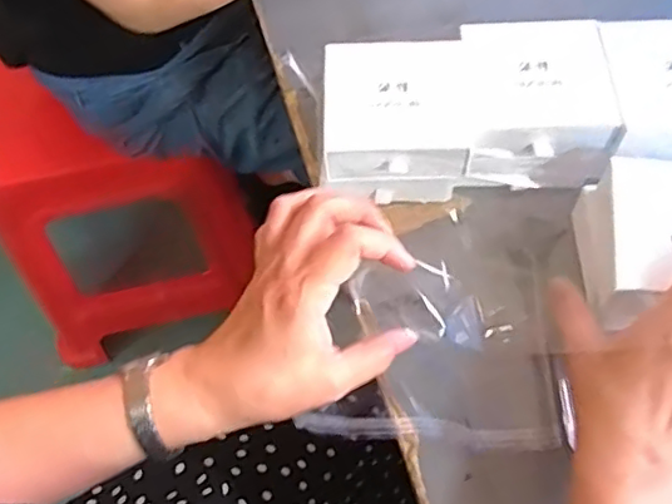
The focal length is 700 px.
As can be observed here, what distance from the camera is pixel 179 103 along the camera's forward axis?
29.09 inches

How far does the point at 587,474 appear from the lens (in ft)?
1.147

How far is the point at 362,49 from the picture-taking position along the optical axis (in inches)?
18.62

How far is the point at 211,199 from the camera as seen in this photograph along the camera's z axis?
0.917 meters

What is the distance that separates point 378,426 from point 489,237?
0.175m

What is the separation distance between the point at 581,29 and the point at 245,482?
43.8 centimetres

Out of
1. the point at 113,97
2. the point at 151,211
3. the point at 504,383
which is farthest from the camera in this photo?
the point at 151,211

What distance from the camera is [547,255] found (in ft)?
1.602

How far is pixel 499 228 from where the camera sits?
0.498 meters

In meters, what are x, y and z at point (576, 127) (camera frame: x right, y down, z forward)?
(0.152, -0.079, 0.443)

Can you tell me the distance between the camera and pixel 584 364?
371 millimetres

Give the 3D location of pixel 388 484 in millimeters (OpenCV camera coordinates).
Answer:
(54, 240, 720)

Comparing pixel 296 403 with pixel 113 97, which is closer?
pixel 296 403

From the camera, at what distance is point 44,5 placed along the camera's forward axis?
2.044ft

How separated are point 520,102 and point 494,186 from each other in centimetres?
7.1

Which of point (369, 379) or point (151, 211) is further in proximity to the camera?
point (151, 211)

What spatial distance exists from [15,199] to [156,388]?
1.930 feet

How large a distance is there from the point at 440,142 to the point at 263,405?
7.75 inches

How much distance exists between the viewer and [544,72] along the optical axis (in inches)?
18.10

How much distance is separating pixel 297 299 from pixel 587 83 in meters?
0.250

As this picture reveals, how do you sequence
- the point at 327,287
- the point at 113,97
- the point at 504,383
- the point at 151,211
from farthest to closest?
the point at 151,211
the point at 113,97
the point at 504,383
the point at 327,287

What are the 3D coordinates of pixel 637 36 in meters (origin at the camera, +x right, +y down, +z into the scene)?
(0.203, -0.145, 0.472)
